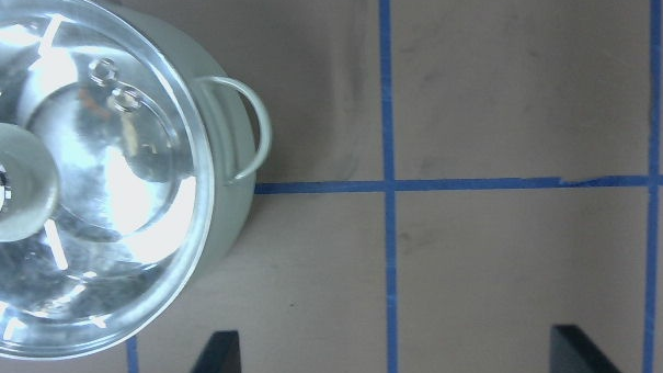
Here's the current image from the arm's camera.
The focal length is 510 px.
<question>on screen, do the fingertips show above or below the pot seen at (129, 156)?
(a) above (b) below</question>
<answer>(b)</answer>
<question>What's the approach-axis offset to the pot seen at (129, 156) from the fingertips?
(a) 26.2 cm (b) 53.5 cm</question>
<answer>(a)</answer>
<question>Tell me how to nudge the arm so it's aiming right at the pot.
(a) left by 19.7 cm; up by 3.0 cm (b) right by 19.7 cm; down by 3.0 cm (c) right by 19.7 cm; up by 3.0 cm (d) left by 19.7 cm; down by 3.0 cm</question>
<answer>(a)</answer>
